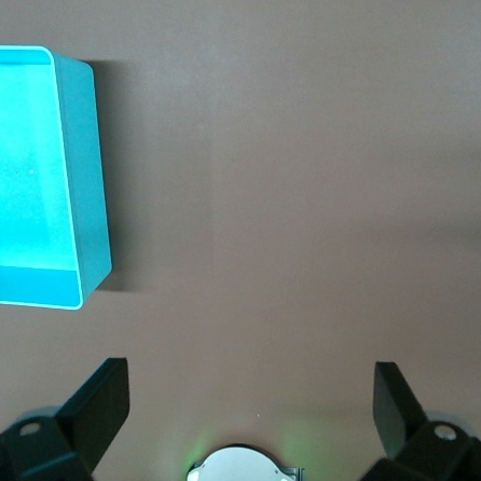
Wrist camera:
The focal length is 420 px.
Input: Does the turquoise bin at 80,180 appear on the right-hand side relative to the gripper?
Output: No.
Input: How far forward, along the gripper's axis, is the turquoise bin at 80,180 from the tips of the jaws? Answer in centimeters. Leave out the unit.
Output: 37.0
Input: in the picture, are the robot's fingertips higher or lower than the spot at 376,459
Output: Higher.
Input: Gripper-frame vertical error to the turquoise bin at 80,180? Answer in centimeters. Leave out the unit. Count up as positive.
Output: 8.8
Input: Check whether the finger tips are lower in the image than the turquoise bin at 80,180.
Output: Yes.
